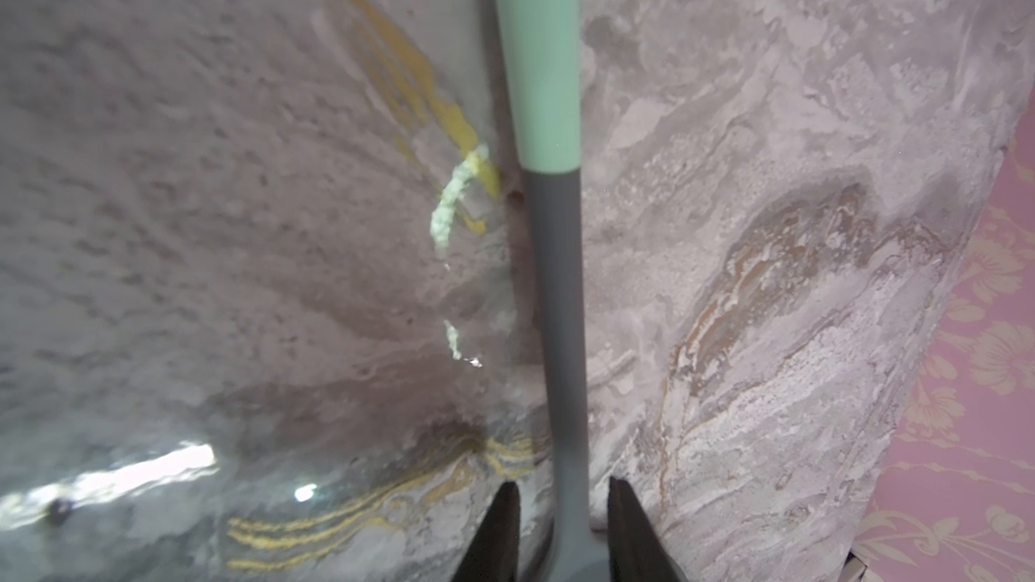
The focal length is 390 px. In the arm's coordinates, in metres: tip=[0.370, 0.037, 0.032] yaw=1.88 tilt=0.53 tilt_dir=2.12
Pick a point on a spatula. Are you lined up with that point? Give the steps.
Spatula: pixel (567, 363)
Going straight down, the gripper lands at: (528, 449)
Error right in the picture ~ 0.008 m
Error up in the picture ~ 0.029 m
Picture right, in the arm's axes = (cos(yaw), sin(yaw)) = (cos(1.88), sin(1.88)) = (-0.304, 0.953)
Picture up, in the arm's axes = (-sin(yaw), cos(yaw)) = (-0.953, -0.304)
Move = error right * picture right + error up * picture up = 0.008 * (-0.304, 0.953) + 0.029 * (-0.953, -0.304) = (-0.030, -0.001) m
New position = tip + move = (0.370, 0.037) + (-0.030, -0.001) = (0.340, 0.036) m
Length of the move = sqrt((-0.030)**2 + (-0.001)**2) = 0.030 m
Lined up (within 0.02 m)? 0.030 >= 0.02, so no
